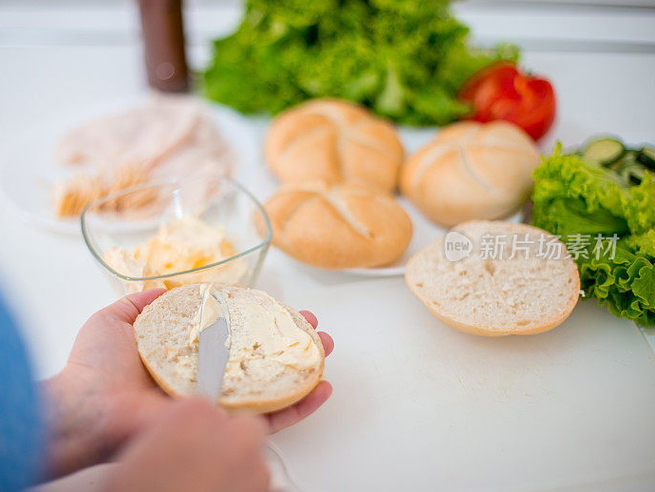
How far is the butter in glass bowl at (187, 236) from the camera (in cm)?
57.5
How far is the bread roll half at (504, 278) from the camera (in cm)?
52.5
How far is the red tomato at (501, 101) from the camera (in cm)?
69.5
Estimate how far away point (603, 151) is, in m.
0.587
